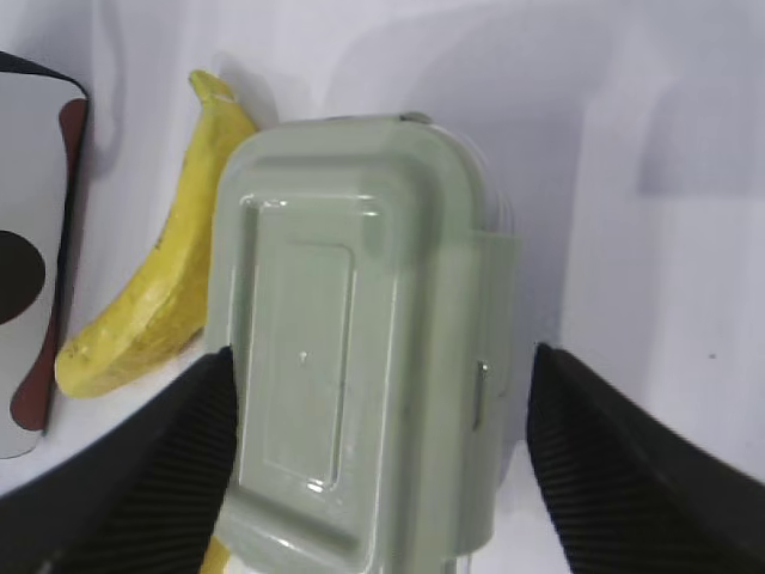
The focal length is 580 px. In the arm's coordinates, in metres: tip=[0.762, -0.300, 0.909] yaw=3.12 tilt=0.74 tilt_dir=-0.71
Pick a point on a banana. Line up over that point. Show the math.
Banana: at (158, 311)
Going straight down, the gripper lands at: (455, 366)
Offset right in the image: about -0.156 m
Offset up in the image: about 0.009 m
Image right, in the arm's axes = (cos(yaw), sin(yaw)) = (cos(3.12), sin(3.12)) = (-1.000, 0.022)
Image up, in the arm's axes = (-sin(yaw), cos(yaw)) = (-0.022, -1.000)
Move = offset right * image right + offset up * image up = -0.156 * (-1.000, 0.022) + 0.009 * (-0.022, -1.000) = (0.156, -0.012) m
New position = tip + move = (0.762, -0.300) + (0.156, -0.012) = (0.918, -0.312) m
Distance to move = sqrt(0.156^2 + (-0.012)^2) = 0.156 m
Lined up before the move (within 0.02 m)? 0.156 >= 0.02, so no
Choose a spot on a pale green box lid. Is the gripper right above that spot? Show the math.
Pale green box lid: at (360, 278)
Going straight down, the gripper lands at: (455, 366)
Offset right in the image: about -0.027 m
Offset up in the image: about 0.023 m
Image right, in the arm's axes = (cos(yaw), sin(yaw)) = (cos(3.12), sin(3.12)) = (-1.000, 0.022)
Image up, in the arm's axes = (-sin(yaw), cos(yaw)) = (-0.022, -1.000)
Move = offset right * image right + offset up * image up = -0.027 * (-1.000, 0.022) + 0.023 * (-0.022, -1.000) = (0.026, -0.024) m
New position = tip + move = (0.762, -0.300) + (0.026, -0.024) = (0.788, -0.324) m
Distance to move = sqrt(0.026^2 + (-0.024)^2) = 0.035 m
Lined up (within 0.02 m)? 0.035 >= 0.02, so no
